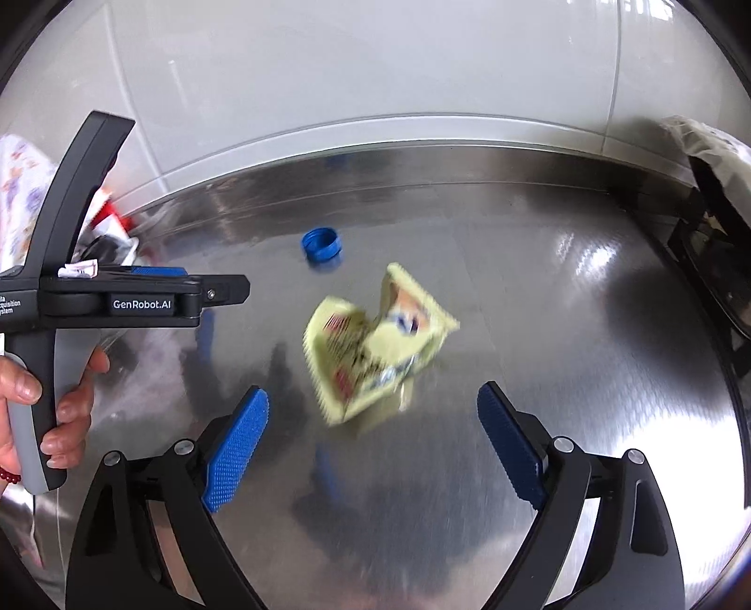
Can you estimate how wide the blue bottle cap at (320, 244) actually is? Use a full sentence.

The blue bottle cap at (320, 244) is approximately 31 mm in width.

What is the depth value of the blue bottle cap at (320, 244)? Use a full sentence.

The distance from the camera to the blue bottle cap at (320, 244) is 241 mm.

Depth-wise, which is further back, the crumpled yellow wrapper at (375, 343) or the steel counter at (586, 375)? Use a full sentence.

Comparing the steel counter at (586, 375) and the crumpled yellow wrapper at (375, 343), the more distant object is the steel counter.

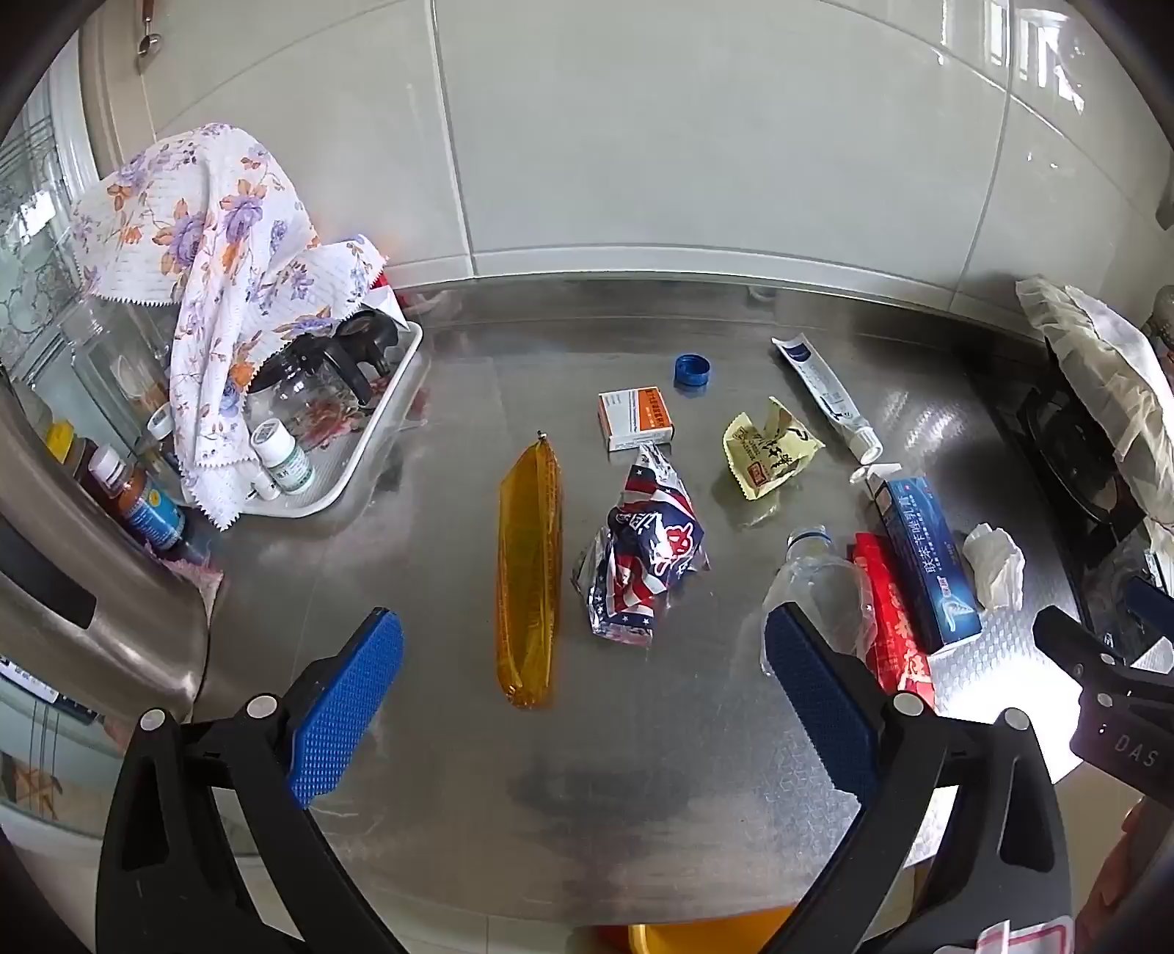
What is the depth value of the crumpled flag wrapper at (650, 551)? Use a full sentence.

The distance from the camera to the crumpled flag wrapper at (650, 551) is 230 mm.

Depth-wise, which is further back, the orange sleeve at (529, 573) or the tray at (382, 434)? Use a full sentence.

Comparing the tray at (382, 434) and the orange sleeve at (529, 573), the more distant object is the tray.

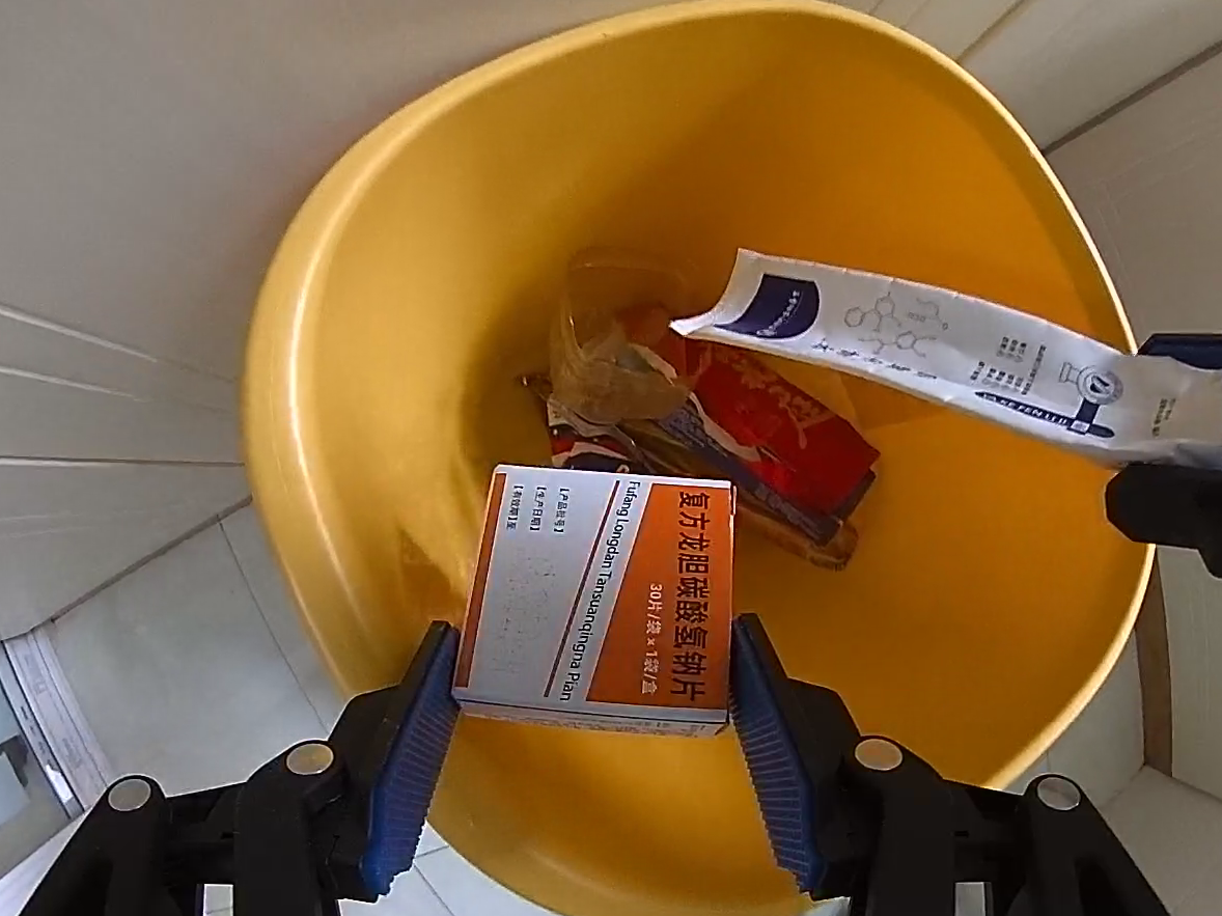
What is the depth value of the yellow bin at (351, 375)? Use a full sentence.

The distance from the camera to the yellow bin at (351, 375) is 141 mm.

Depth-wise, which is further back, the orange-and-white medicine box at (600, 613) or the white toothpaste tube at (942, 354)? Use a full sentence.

Comparing the white toothpaste tube at (942, 354) and the orange-and-white medicine box at (600, 613), the more distant object is the white toothpaste tube.

